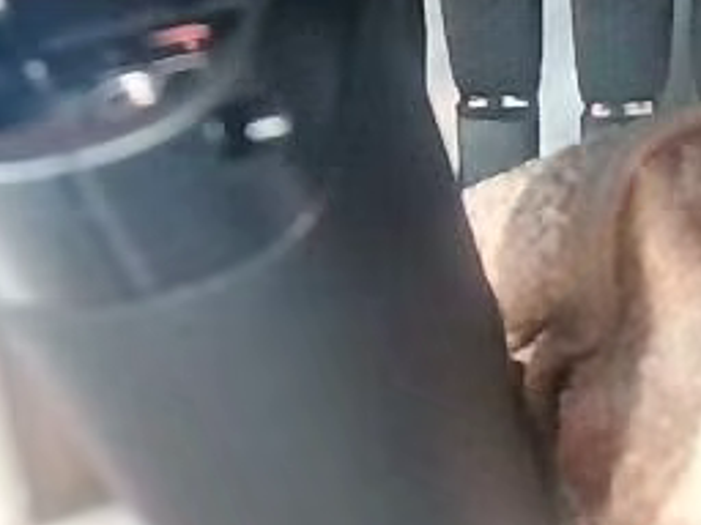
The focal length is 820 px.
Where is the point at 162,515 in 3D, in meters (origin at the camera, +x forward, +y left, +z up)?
(0.081, 0.016, -0.022)

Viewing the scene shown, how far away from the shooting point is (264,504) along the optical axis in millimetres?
78

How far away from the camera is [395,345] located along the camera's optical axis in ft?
0.246

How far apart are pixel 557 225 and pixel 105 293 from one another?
4.8cm

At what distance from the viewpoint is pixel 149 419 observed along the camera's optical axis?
0.072 metres

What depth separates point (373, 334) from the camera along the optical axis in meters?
0.073

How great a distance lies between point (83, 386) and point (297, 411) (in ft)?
0.053

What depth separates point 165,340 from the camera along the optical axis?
66 mm

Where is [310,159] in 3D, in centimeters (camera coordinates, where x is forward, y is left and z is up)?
(6.2, 0.3, 0.8)

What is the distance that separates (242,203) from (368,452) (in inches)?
1.18

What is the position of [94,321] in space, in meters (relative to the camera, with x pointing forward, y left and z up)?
(0.065, 0.018, -0.004)

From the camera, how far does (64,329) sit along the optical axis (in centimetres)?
6.7

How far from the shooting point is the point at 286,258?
63mm

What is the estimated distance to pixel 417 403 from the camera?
0.260 ft

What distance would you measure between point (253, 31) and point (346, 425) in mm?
35

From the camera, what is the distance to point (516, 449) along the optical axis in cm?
9.0
